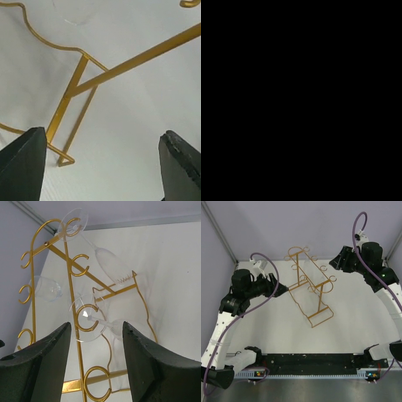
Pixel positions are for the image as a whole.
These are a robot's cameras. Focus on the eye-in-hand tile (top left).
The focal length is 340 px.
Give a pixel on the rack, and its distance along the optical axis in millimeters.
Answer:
[77,72], 482 millimeters

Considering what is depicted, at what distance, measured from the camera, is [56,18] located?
53.6cm

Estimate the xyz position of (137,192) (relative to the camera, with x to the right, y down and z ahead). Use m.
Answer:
(0.060, 0.148, 0.552)

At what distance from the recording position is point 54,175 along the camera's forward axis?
18.81 inches

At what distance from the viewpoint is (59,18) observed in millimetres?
540

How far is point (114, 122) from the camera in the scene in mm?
555

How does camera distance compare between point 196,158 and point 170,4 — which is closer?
point 196,158

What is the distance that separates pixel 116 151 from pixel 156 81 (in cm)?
16.3

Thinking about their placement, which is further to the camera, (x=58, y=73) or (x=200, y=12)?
(x=200, y=12)

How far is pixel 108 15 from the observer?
1.963 ft

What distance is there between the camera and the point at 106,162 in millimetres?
531

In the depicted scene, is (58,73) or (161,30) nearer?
(58,73)

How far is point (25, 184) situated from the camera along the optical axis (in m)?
0.115

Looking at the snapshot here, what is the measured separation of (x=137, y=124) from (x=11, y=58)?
23.7 cm

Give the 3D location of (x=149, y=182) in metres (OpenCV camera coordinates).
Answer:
(0.082, 0.136, 0.570)

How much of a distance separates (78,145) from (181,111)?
0.239 metres

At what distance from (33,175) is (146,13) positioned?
22.53 inches

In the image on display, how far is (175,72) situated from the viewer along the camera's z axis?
2.179ft
